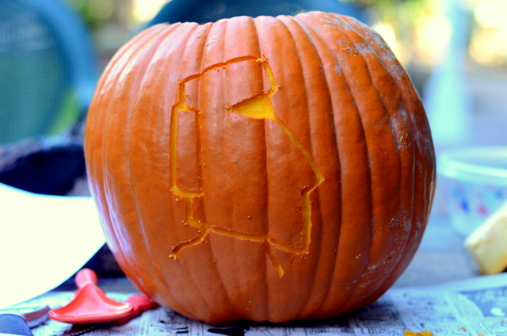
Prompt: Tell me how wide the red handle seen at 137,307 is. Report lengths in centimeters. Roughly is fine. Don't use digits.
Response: two centimetres

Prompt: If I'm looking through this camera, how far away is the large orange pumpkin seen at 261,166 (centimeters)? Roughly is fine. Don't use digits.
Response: seventy-three centimetres

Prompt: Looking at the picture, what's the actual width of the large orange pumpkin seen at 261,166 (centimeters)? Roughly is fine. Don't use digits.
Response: thirty-two centimetres

